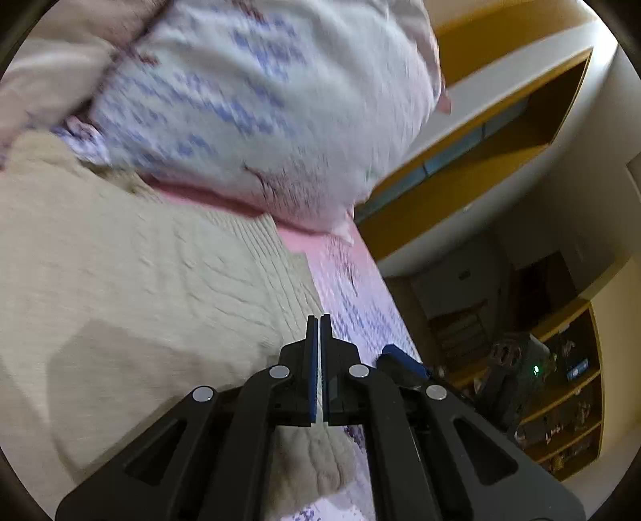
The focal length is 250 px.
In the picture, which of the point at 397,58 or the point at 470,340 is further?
the point at 470,340

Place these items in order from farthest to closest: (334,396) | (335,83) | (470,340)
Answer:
(470,340), (335,83), (334,396)

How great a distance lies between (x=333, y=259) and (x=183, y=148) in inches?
11.42

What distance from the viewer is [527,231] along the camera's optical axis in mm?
2743

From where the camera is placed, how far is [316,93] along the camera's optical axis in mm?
187

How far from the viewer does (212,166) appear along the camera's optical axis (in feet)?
0.626

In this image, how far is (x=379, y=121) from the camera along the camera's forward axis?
10.10 inches

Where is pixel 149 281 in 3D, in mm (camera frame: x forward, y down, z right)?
(138, 13, -114)

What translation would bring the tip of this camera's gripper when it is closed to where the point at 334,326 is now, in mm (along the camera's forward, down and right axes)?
(171, 45, 20)

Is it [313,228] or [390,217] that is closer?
[313,228]

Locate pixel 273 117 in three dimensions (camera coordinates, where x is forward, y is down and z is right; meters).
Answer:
(0.185, -0.123, -0.039)

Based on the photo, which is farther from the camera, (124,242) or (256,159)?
(256,159)

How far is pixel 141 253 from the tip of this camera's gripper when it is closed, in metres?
0.130

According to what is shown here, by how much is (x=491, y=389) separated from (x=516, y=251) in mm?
3879

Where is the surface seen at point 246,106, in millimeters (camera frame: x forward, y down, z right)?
(165, -125, -58)

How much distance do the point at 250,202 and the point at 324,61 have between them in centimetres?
16.5

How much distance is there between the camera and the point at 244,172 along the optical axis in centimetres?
21.5

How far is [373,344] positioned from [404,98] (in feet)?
1.151

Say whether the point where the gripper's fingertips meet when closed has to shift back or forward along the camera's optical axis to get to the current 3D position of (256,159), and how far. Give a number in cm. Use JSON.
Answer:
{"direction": "forward", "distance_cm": 7.9}

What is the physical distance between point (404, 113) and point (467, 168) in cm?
135.8

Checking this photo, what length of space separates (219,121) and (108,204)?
4.25 inches

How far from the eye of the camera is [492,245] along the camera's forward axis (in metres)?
3.116

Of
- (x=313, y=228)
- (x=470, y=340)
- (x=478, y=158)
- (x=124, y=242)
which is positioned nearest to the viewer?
(x=124, y=242)

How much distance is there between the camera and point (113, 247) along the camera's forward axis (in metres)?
0.123

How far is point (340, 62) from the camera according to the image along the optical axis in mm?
175

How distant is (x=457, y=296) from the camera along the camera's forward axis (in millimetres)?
3326

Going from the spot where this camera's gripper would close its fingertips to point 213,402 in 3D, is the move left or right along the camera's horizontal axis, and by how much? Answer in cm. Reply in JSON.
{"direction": "left", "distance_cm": 3.0}
